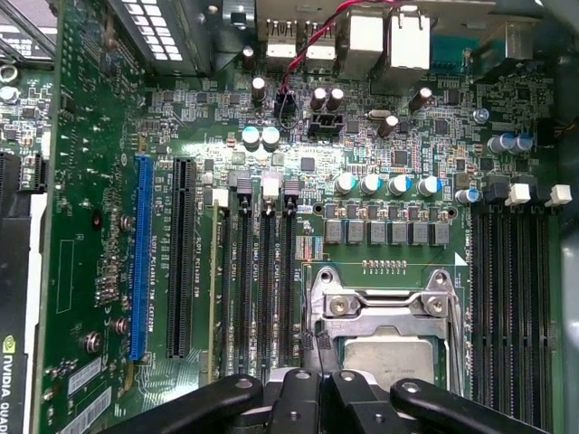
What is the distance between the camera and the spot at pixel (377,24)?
About 14.9 centimeters
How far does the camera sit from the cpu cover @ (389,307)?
About 16.6 centimeters
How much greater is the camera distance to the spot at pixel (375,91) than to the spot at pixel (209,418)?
About 8.5 centimeters
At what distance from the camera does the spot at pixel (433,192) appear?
About 16.7 centimeters
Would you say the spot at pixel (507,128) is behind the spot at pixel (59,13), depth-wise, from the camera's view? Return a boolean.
True
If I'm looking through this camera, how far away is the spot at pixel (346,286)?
About 17.1 centimeters
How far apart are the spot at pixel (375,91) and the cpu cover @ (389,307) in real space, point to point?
About 10.4 centimeters
